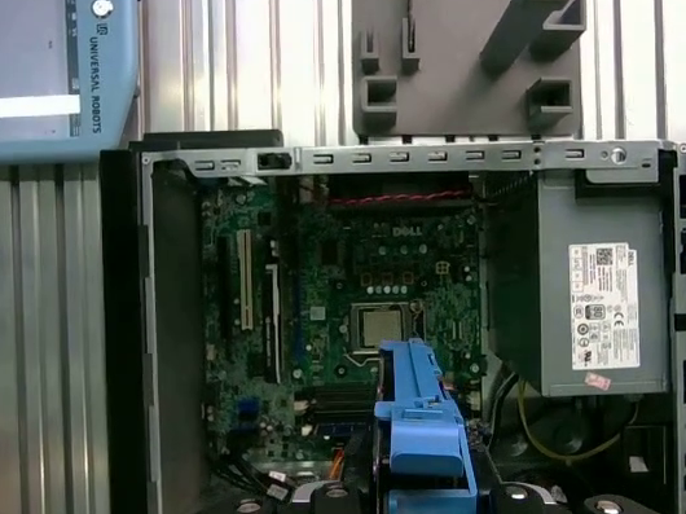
Judging by the image, how wide do you think the white sticker near (x=602, y=268) is? [centimeters] No need to be exact.
Answer:
4 cm
How long is the white sticker near (x=602, y=268) at its longest point? [centimeters] No need to be exact.
Answer:
8 cm
Find the real distance, not the image one, between the white sticker near (x=602, y=268) and the motherboard near (x=315, y=281). [centimeters] No need to be exact.
Answer:
24 cm
